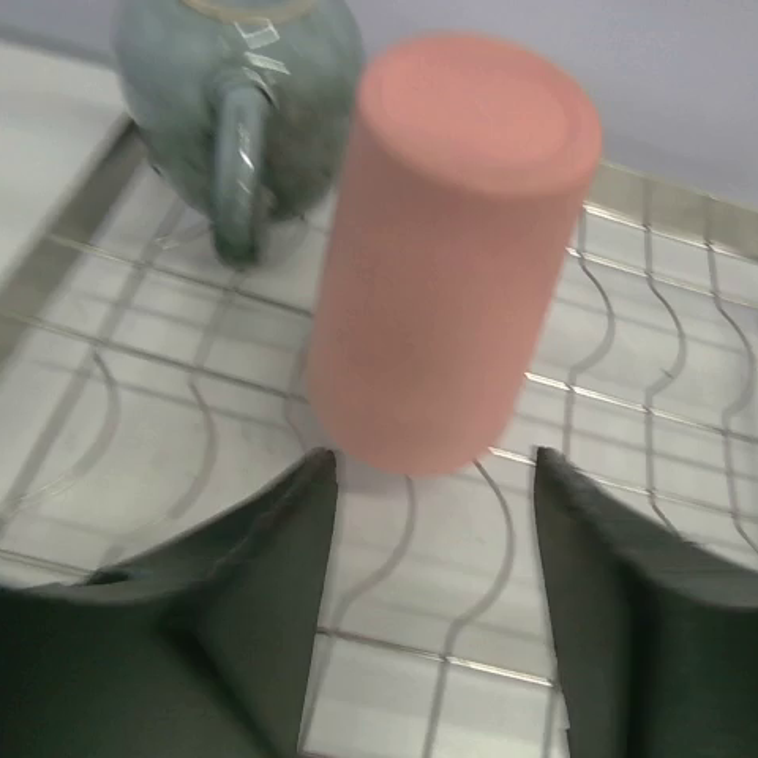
Determine the physical width of the pink mug located at (477, 141).
Options: 0.063 m | 0.104 m

0.063 m

How long is the pink mug located at (477, 141) please?
Options: 0.309 m | 0.142 m

0.142 m

Give me the range from the camera to the pink mug located at (477, 141).
Options: 0.090 m | 0.142 m | 0.058 m

0.142 m

